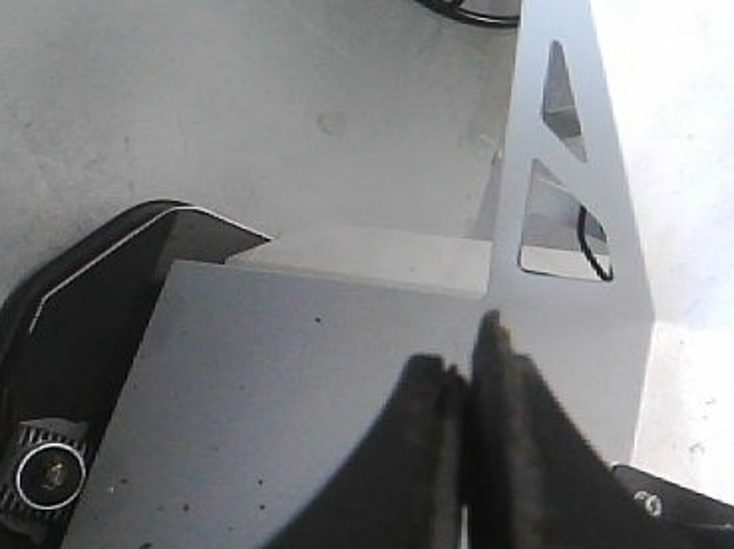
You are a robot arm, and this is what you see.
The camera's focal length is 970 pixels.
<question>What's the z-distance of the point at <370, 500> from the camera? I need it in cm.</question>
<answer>9.2 centimeters</answer>
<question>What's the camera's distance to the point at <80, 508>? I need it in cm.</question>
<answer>84.4 centimeters</answer>
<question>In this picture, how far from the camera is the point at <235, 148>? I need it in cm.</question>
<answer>113.0 centimeters</answer>
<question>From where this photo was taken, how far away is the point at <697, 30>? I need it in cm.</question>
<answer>41.7 centimeters</answer>
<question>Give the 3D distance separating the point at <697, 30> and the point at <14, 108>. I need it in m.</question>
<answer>0.783 meters</answer>
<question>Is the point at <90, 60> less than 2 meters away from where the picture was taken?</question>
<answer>Yes</answer>
